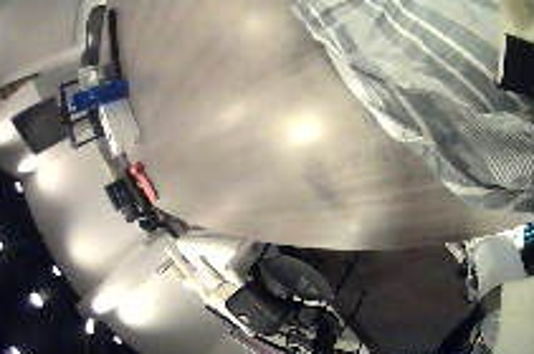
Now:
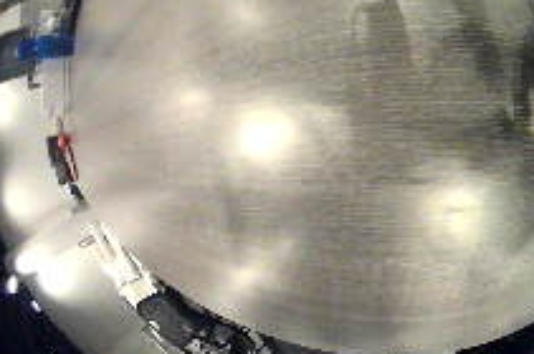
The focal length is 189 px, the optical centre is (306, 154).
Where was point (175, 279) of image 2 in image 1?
[274, 228]
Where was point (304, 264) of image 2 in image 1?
[368, 148]
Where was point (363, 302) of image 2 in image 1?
[413, 169]
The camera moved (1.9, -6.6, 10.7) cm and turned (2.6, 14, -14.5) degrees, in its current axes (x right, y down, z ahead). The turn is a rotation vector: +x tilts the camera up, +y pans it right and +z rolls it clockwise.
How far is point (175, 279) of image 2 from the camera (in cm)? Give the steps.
Match in image 1: (274, 228)
Lens distortion: too large to triangulate
Estimated depth ≈ 23.2 cm
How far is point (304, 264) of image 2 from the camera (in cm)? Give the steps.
Match in image 1: (368, 148)
Lens distortion: too large to triangulate
Estimated depth ≈ 12.9 cm
